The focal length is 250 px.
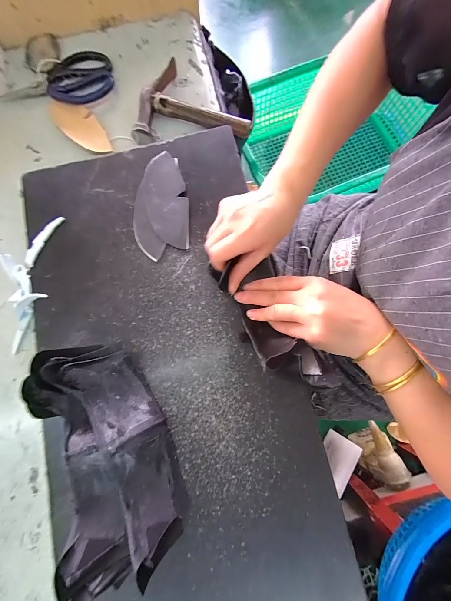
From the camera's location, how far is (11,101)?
42.1 cm

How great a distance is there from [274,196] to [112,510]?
13.71 inches

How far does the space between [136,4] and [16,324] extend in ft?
1.832

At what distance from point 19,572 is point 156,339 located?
29.9 centimetres

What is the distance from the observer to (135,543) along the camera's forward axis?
0.198m

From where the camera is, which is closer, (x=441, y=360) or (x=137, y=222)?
(x=441, y=360)

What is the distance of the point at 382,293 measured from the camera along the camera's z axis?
0.225m

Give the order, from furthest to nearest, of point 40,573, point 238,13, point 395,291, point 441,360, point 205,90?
point 238,13 → point 205,90 → point 40,573 → point 395,291 → point 441,360

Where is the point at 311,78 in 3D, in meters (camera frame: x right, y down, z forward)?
(0.224, -0.570, 0.659)

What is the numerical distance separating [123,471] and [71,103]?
53.2cm

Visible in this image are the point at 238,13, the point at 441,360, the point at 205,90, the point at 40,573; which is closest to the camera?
the point at 441,360

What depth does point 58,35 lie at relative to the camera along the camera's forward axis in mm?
455

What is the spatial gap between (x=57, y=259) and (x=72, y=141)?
0.203 metres

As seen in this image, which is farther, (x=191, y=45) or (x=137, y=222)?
(x=191, y=45)

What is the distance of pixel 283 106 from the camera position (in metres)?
0.707

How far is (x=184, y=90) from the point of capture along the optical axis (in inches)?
16.68

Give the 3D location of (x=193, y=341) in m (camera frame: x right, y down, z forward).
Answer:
(-0.037, 0.050, 0.289)

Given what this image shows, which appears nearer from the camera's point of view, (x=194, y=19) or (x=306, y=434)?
(x=306, y=434)

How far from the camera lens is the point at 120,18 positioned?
45.2cm

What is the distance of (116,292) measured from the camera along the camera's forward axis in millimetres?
307

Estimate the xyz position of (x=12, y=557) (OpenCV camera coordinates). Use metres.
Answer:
(-0.240, 0.291, 0.267)

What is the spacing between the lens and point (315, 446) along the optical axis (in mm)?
254

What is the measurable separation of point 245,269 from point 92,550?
29.9cm
